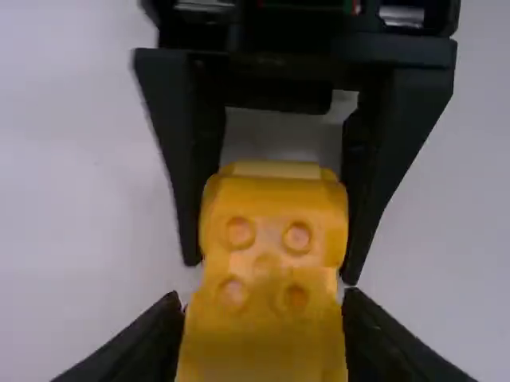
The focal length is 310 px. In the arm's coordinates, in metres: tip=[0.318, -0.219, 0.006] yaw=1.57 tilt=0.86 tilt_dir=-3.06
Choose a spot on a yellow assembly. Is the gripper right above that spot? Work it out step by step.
Yellow assembly: at (267, 275)
Going straight down, the gripper lands at: (263, 307)
Offset right in the picture: about 0.002 m
Offset up in the picture: about 0.009 m
Picture right, in the arm's axes = (cos(yaw), sin(yaw)) = (cos(1.57), sin(1.57)) = (0.001, 1.000)
Picture up, in the arm's axes = (-sin(yaw), cos(yaw)) = (-1.000, 0.001)
Move = offset right * picture right + offset up * picture up = 0.002 * (0.001, 1.000) + 0.009 * (-1.000, 0.001) = (-0.009, 0.002) m
Goal = tip + move = (0.318, -0.219) + (-0.009, 0.002) = (0.309, -0.217) m
Length of the move = sqrt((-0.009)^2 + 0.002^2) = 0.009 m
Lined up (within 0.02 m)? 0.009 < 0.02, so yes
